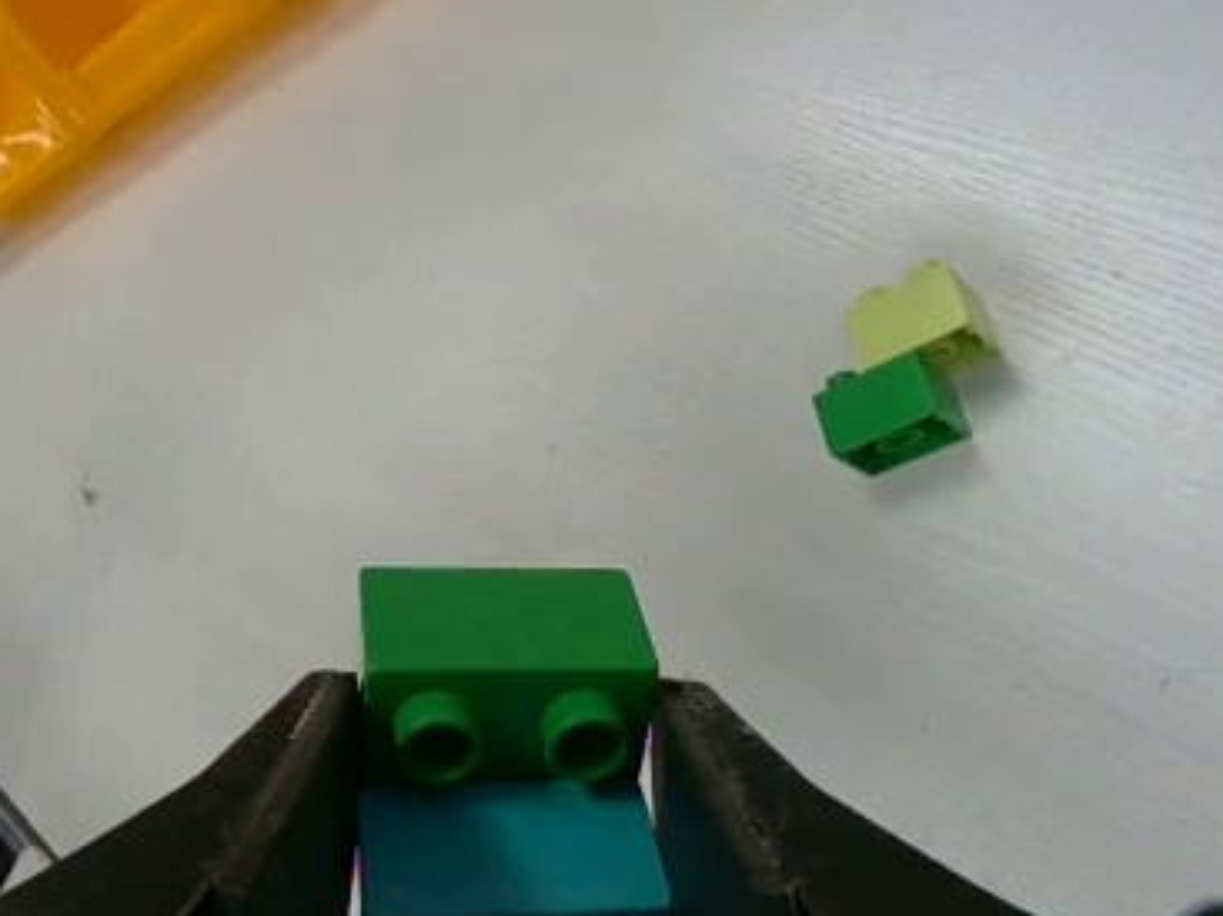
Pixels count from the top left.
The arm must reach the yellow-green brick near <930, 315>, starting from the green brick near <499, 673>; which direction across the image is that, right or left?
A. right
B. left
A
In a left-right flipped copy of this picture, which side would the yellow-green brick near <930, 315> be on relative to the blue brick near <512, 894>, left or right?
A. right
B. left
B
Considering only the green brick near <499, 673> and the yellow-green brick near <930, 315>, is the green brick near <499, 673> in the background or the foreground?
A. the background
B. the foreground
B
